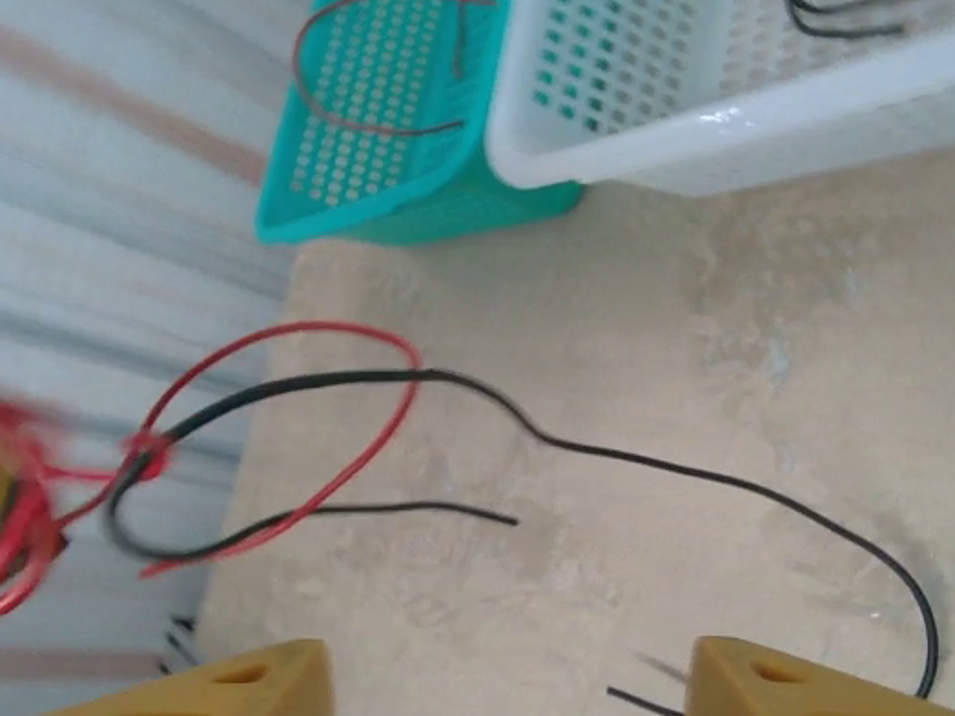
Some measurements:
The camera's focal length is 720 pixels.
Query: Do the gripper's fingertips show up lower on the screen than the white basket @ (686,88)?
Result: yes
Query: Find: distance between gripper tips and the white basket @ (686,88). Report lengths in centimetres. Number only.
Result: 34.8
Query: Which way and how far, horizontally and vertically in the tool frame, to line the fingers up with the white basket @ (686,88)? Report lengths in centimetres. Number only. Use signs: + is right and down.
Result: [8.7, -5.6]
